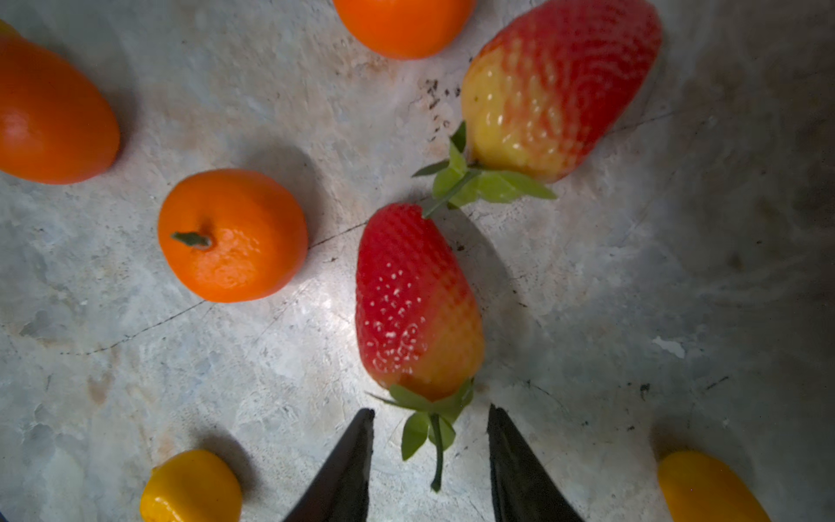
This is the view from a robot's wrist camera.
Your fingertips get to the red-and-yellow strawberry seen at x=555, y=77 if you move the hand 1.2 inches right, 3.7 inches up and 0.8 inches forward.
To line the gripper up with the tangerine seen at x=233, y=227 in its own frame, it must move 2.2 inches up.
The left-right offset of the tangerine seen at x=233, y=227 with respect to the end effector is 2.3 inches left.
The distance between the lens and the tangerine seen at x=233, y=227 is 3.5 inches.
